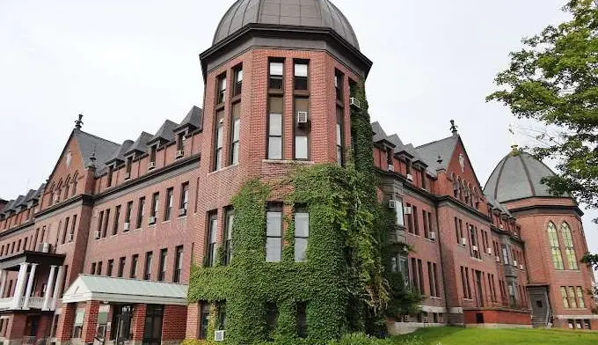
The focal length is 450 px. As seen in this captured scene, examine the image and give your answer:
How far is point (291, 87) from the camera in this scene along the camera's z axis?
64.4ft

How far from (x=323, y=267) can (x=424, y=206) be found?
707 inches

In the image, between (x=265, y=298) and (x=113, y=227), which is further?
(x=113, y=227)

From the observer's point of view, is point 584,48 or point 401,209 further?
point 401,209

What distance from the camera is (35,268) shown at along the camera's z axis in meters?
34.0

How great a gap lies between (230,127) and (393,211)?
11.6 metres

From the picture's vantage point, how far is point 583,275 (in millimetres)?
50719

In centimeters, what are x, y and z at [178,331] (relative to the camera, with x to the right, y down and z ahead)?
(-560, 740, 2119)

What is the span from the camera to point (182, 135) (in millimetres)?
27812

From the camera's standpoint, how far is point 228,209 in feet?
62.4

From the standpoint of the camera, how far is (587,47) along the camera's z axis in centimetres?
1547

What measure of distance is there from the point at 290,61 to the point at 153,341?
14724mm

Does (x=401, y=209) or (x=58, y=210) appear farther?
(x=58, y=210)

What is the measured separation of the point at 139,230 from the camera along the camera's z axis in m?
29.2

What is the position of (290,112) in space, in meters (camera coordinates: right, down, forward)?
(-0.35, -2.54, 19.17)

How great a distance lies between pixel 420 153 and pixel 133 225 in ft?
82.4

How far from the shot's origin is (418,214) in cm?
3172

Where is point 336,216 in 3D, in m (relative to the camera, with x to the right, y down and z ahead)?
(1.45, 1.69, 17.64)

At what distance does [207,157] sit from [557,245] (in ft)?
151

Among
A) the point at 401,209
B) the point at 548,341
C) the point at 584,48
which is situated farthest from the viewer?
the point at 401,209

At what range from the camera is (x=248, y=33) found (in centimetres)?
2028

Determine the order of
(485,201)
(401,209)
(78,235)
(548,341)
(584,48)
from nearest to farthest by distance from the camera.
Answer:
(584,48) < (548,341) < (401,209) < (78,235) < (485,201)

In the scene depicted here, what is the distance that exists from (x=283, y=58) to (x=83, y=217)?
22299 mm
